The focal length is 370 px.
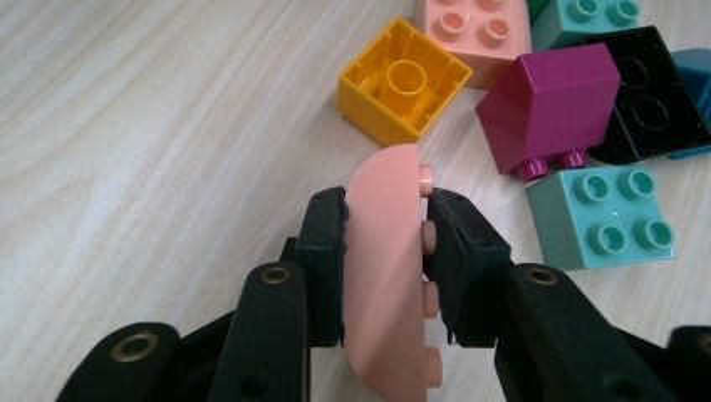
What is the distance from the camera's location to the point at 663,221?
11.3cm

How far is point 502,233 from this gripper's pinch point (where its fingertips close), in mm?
46

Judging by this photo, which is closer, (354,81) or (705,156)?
(354,81)

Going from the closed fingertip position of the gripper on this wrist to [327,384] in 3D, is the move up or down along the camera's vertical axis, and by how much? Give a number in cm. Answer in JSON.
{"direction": "down", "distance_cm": 4.8}

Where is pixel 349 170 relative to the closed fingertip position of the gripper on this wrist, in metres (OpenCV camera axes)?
(-0.012, -0.019, 0.016)

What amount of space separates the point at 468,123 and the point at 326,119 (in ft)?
0.180

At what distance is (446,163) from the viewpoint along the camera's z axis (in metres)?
0.135

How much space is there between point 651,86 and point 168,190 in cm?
17.0

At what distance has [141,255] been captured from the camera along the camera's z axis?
11.4 cm

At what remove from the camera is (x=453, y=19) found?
126mm

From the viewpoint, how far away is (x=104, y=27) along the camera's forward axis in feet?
0.442

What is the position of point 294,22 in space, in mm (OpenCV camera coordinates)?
(-24, -71, 144)

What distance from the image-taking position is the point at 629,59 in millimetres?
129

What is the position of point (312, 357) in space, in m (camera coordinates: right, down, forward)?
(-0.013, 0.048, 0.111)

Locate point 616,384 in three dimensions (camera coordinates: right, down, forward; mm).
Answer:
(34, 24, 46)

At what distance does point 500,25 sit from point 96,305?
0.525 ft

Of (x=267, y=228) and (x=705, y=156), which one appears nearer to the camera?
(x=267, y=228)

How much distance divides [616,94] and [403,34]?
0.235 ft

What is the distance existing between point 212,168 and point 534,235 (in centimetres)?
11.6

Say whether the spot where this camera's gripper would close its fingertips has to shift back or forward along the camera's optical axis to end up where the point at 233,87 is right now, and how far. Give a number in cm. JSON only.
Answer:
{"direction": "forward", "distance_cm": 2.0}

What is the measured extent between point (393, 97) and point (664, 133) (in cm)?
9.2

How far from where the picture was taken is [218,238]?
11.8 cm

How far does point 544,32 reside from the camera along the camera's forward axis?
0.146 meters

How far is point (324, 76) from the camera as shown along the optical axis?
139mm
